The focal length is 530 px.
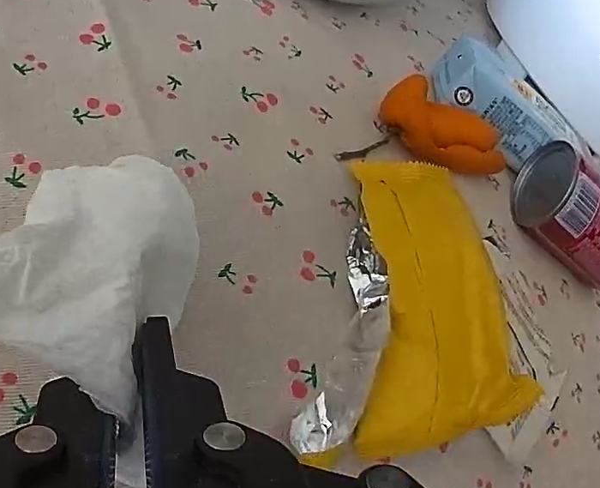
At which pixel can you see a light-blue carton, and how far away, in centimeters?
[495, 87], 26.0 centimeters

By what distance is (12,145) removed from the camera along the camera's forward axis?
0.488ft

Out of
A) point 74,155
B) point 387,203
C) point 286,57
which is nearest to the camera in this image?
point 74,155

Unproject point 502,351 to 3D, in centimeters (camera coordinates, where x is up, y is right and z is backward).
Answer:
(-3.9, 7.8, -18.3)

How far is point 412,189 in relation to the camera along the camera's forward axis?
0.698 ft

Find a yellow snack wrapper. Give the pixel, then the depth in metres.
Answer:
[437, 307], 0.183 metres

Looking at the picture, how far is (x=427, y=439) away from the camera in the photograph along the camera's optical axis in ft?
0.550

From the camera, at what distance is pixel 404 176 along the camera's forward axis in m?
0.219

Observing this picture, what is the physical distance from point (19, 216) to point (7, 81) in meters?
0.057

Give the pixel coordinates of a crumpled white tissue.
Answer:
[91, 256]

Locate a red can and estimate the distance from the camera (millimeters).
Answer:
[580,218], 241 millimeters

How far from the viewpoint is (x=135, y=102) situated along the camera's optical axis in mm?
184

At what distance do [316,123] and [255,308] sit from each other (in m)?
0.098

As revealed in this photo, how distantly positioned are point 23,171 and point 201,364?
82mm

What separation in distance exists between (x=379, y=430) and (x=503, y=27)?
1.220 ft

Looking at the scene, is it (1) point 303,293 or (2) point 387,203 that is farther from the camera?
(2) point 387,203

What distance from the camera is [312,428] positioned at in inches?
6.27

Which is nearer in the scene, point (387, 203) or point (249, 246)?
point (249, 246)

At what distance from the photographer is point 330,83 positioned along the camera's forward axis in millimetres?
254

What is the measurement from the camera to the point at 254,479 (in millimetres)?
68

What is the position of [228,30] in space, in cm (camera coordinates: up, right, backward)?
(10.1, -3.0, -23.5)
